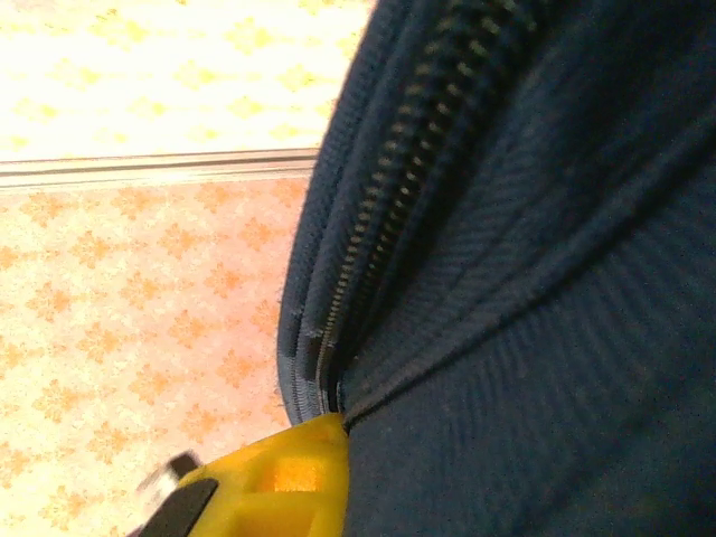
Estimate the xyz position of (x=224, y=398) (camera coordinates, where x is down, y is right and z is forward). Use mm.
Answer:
(207, -214, 674)

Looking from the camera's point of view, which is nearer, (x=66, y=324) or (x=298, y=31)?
(x=298, y=31)

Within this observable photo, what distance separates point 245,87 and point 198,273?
29.8 cm

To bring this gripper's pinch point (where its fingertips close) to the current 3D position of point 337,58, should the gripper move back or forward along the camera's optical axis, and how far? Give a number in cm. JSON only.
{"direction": "forward", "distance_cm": 44.6}

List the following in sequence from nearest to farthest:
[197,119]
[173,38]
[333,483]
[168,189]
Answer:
[333,483], [173,38], [197,119], [168,189]

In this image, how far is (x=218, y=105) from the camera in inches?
23.29

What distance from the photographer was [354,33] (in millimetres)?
497

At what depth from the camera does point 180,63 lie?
49.5cm

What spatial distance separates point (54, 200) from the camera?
2.144 ft

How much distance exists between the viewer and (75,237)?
25.74 inches

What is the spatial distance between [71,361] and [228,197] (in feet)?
1.105

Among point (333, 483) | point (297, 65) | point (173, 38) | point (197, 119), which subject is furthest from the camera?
point (197, 119)

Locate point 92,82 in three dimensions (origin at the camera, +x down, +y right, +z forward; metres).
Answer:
(-0.210, -0.310, 0.497)

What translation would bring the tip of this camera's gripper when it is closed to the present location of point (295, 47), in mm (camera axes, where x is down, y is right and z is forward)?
(-287, -78, 411)

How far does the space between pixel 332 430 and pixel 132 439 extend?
67.8 cm

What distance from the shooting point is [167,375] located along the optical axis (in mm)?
657

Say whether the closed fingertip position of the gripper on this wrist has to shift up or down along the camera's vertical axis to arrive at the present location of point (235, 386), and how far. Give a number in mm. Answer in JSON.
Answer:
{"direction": "down", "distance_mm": 155}

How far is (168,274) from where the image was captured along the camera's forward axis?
0.683 m

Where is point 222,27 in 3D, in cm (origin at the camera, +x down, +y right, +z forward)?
(-24.8, -14.7, 45.2)

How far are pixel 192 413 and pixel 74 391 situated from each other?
0.166 m

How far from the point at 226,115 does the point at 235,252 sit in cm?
21.6

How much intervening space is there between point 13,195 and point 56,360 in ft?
0.831

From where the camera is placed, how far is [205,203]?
2.352 feet

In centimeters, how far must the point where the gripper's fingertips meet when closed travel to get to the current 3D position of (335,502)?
3.6

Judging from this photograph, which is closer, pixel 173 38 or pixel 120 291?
pixel 173 38

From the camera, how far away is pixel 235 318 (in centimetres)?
70.0

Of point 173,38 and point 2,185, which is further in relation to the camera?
point 2,185
